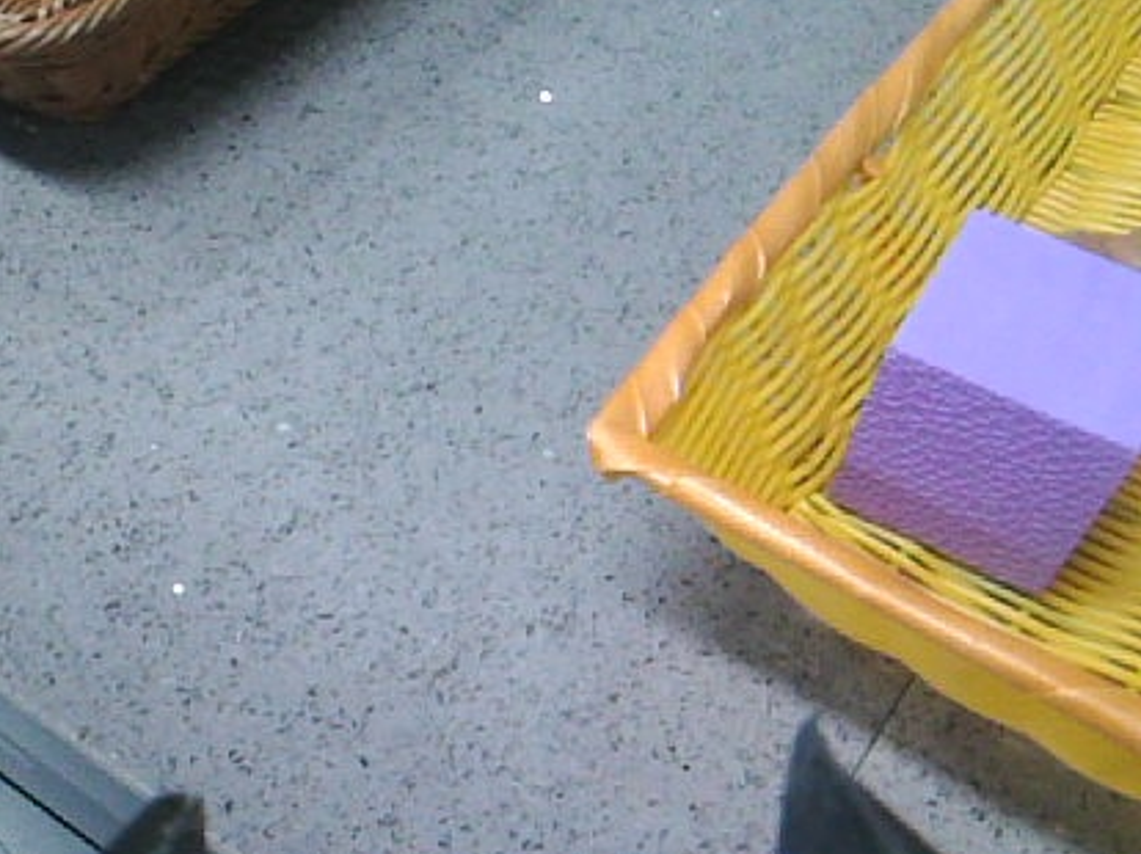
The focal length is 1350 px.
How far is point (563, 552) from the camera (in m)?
0.379
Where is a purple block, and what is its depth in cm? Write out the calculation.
Pixel: (1023, 378)
Edge pixels: (945, 550), (1085, 251)
Apparent size = sqrt((1085 - 945)**2 + (550 - 251)**2) = 330 px
True size ~ 8.1 cm
Depth = focal length * true size / apparent size = 1350 * 8.1 / 330 = 33.1 cm
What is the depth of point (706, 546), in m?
0.379
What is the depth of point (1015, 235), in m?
0.340
